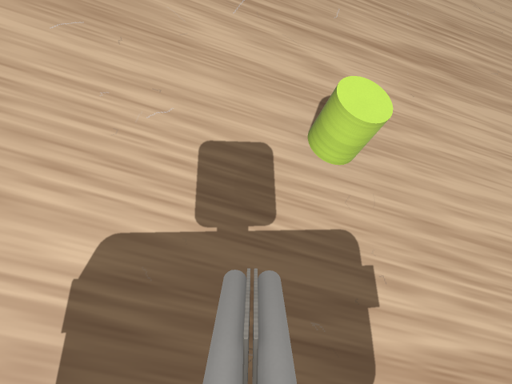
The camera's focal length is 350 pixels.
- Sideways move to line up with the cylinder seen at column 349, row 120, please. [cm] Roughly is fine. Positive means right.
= +5
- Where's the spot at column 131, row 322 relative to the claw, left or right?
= left
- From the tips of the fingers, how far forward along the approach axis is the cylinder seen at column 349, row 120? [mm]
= 85
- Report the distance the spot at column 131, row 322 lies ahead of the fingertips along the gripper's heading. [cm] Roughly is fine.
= 3
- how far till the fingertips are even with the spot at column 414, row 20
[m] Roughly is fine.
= 0.24
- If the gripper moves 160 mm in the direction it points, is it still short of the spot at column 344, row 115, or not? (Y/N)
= N
